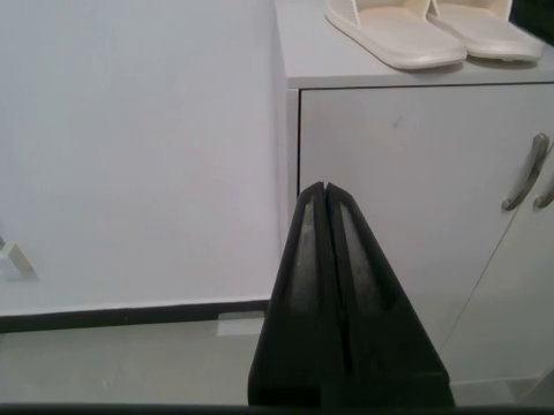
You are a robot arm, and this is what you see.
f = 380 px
Give me the range from the camera to the point at [237, 241]. (Unit: m)
=> 0.772 m
Give me the range from the camera to the point at [341, 23]. (Unit: m)
=> 0.341 m
Give me the range from the camera to the point at [17, 218]. (Unit: m)
=> 0.703 m
